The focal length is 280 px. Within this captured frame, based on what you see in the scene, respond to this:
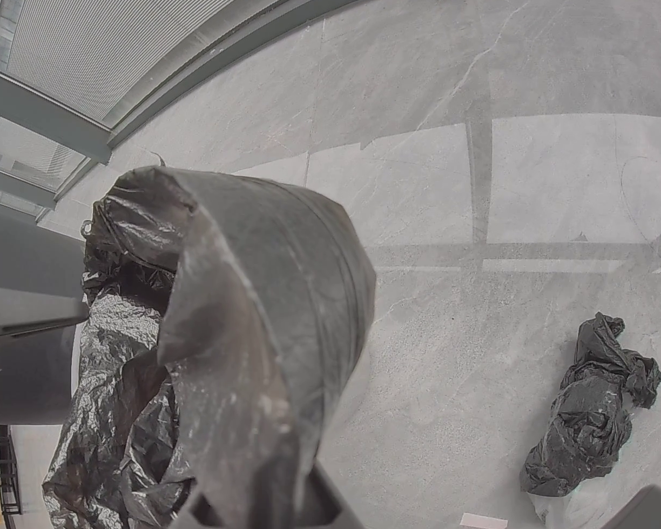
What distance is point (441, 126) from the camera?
0.353m

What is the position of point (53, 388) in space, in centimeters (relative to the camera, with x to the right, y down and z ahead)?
(-34.3, 16.2, 22.0)

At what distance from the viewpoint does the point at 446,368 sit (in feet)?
0.926

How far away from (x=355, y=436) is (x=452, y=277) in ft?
0.689

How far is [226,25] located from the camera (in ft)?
2.043

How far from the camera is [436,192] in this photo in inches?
13.25

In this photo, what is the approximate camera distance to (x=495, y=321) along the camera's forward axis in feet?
0.902

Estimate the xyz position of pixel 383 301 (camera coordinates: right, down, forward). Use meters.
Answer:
(0.063, 0.043, 0.332)

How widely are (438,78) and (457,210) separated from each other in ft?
0.716

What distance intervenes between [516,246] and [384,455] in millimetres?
263

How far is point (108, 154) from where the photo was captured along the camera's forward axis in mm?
1033

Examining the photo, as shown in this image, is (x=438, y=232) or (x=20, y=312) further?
(x=438, y=232)

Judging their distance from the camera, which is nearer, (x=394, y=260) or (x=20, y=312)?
(x=20, y=312)

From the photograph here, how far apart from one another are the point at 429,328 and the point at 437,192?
159mm

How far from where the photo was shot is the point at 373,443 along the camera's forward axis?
0.287 metres

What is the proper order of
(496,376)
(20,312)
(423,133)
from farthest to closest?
1. (423,133)
2. (496,376)
3. (20,312)

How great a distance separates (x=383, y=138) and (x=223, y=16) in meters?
0.662

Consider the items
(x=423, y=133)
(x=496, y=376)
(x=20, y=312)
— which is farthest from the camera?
(x=423, y=133)

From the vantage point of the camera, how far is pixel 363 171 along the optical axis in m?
0.389

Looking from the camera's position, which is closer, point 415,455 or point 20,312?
point 20,312

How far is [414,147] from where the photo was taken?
364 mm

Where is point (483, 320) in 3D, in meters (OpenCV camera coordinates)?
(0.161, 0.056, 0.280)

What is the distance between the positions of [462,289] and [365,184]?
0.184 metres
